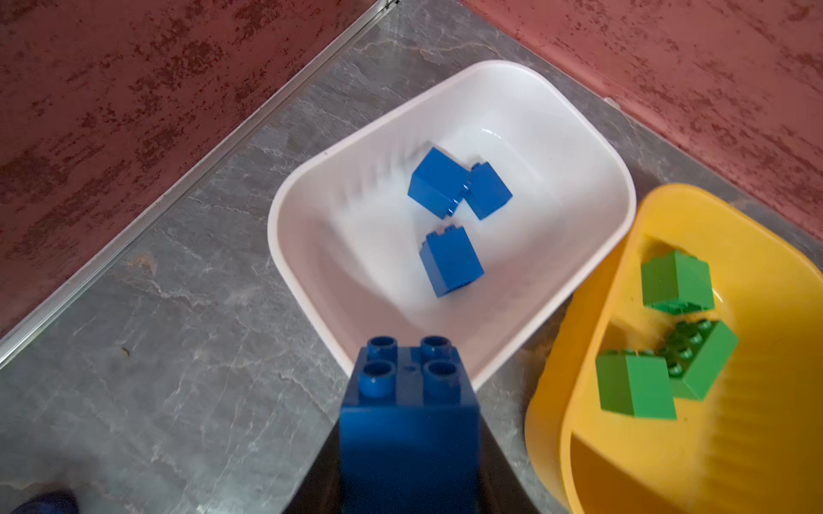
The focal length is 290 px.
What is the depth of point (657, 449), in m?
0.224
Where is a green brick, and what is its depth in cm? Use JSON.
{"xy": [632, 377], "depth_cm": 20.5}
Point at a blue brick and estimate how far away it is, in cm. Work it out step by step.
Pixel: (447, 252)
Endpoints: (437, 234), (461, 286)
Span in the image = √((461 - 437)² + (286 - 234)²) = 57 px
True span ≈ 4.0 cm
Depth = focal length × true span / span in the image = 290 × 4.0 / 57 = 20.4 cm
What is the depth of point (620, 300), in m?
0.256
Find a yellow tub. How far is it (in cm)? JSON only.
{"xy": [733, 459], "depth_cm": 21.3}
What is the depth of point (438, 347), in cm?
8.5
